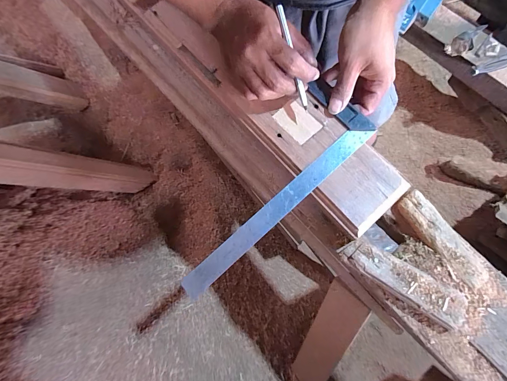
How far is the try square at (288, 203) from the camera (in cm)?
35.3
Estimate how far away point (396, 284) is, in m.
0.335
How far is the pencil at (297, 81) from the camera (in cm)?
35.2
